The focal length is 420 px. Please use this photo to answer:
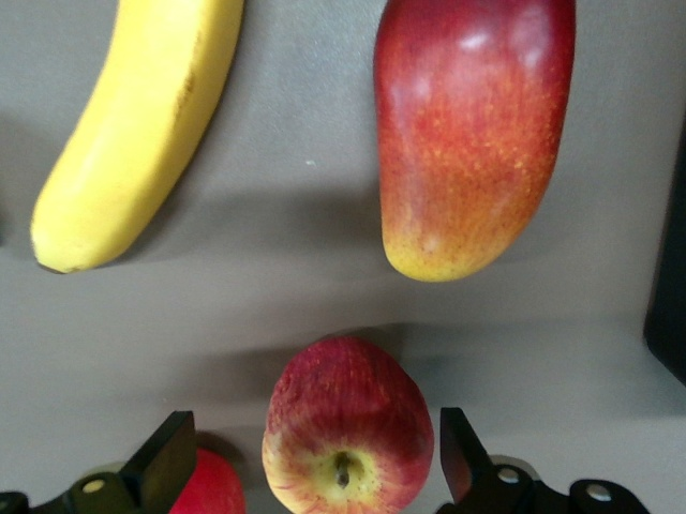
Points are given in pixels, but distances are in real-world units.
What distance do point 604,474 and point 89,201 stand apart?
0.934 feet

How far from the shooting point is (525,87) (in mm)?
116

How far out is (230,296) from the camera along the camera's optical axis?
0.198 m

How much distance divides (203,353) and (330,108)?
133mm

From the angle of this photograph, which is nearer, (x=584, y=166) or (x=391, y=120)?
(x=391, y=120)

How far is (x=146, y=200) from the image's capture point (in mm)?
157

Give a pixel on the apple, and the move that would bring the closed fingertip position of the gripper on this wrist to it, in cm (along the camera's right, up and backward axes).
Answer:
(349, 442), offset (1.2, -0.4, 1.4)

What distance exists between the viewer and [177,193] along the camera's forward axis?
183mm

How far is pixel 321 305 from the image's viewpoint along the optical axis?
19.9 cm

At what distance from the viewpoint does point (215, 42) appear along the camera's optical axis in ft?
0.458

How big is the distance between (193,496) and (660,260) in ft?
0.786

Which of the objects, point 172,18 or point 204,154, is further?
point 204,154

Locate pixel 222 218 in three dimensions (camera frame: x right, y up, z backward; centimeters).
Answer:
(-5.6, 1.9, -18.6)

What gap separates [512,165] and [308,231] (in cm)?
9.3

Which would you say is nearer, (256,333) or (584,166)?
(584,166)

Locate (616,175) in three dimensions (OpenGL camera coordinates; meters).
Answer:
(0.116, 0.037, -0.177)

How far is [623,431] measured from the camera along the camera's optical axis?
0.716 feet

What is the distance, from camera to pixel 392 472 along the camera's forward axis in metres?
0.153
